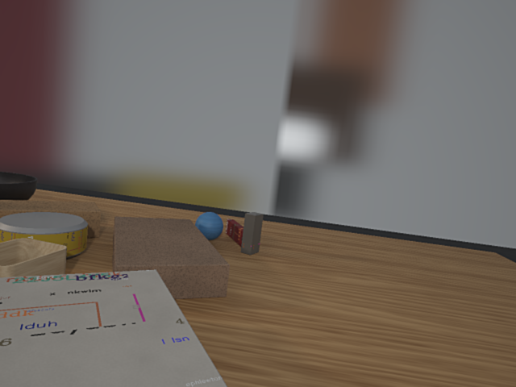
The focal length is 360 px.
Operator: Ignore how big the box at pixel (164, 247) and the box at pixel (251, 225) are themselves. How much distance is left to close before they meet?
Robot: 2 inches
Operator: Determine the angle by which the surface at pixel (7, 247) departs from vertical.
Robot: 0°
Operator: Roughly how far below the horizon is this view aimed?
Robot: 7°
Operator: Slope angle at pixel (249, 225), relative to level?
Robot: 89°
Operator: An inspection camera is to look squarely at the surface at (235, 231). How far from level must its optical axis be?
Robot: 1°
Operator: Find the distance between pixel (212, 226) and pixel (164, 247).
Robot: 6 inches
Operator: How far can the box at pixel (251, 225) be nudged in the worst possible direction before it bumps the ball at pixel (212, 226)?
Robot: 2 inches
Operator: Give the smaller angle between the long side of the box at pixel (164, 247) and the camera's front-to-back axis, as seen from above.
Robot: 22°
